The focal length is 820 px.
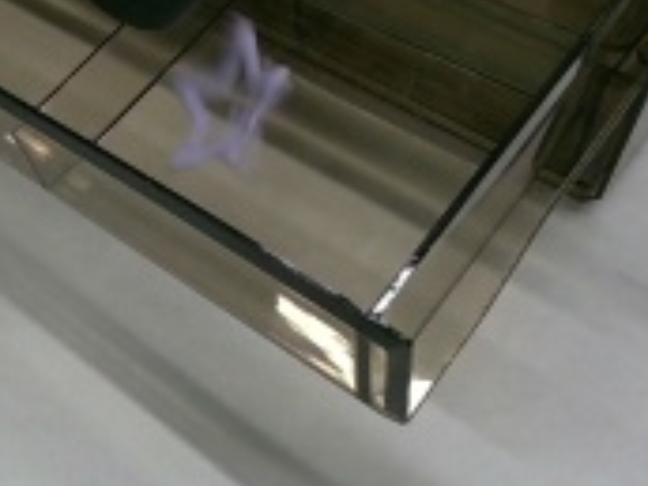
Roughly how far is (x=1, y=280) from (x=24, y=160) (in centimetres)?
3.8

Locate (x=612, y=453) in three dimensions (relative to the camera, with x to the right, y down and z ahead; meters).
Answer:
(0.051, 0.038, 0.154)

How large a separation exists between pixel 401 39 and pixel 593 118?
0.057 metres

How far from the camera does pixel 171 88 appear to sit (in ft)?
0.675

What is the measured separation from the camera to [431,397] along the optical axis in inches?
6.28

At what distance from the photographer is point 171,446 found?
0.498 ft

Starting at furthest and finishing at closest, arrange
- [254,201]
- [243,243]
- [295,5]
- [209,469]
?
1. [295,5]
2. [254,201]
3. [209,469]
4. [243,243]

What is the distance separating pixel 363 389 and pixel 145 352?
2.31 inches

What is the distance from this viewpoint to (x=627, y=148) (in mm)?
175

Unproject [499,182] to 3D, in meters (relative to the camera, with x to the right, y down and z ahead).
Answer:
(0.024, -0.009, 0.122)

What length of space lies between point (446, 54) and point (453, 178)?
27mm

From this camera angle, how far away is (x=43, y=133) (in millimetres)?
122

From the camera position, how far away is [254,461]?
15.1 centimetres

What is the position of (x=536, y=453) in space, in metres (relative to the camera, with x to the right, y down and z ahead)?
(0.038, 0.038, 0.153)

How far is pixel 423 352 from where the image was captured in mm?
122

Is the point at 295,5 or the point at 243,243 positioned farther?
the point at 295,5

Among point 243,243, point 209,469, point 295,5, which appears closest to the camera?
point 243,243

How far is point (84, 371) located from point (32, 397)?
1.2 cm

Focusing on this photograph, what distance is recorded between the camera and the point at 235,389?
15.9 cm

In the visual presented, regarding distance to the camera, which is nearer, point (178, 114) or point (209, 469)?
point (209, 469)

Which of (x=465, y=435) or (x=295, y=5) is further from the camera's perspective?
(x=295, y=5)

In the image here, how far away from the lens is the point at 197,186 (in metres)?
0.188
